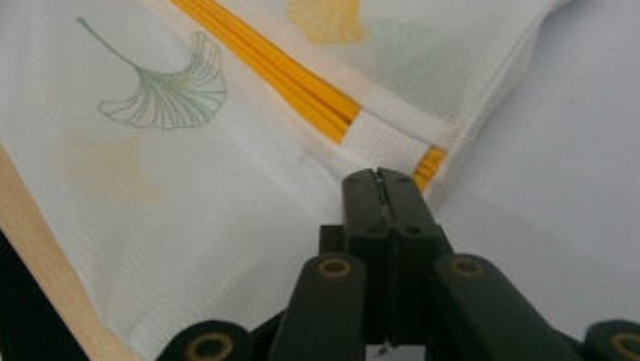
Of the spot at 123,217 and the spot at 474,79, the one farther from the camera is the spot at 123,217.
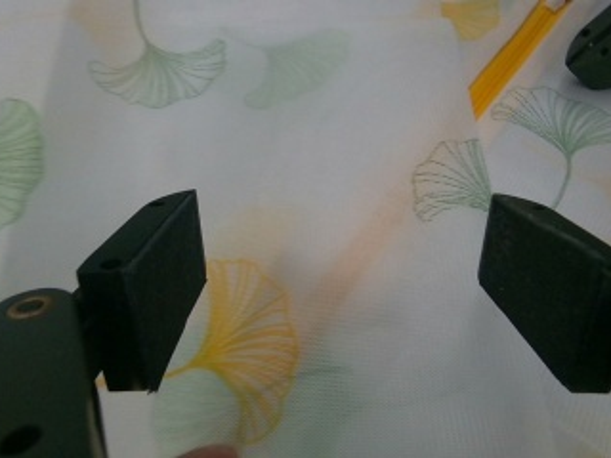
Of the spot at 46,277 and the spot at 484,397, the one farther from the camera is the spot at 46,277.
